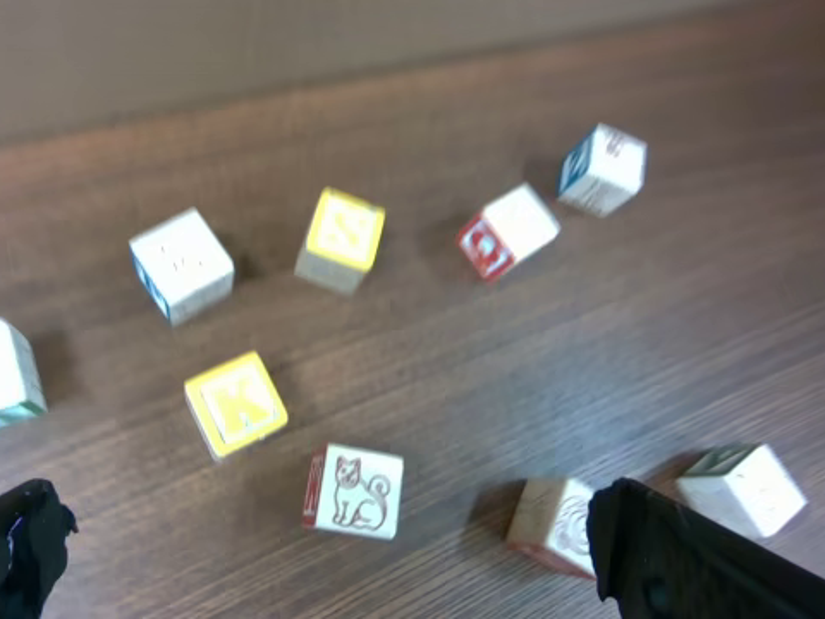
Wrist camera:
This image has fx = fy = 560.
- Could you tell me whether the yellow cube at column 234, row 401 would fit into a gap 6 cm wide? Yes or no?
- yes
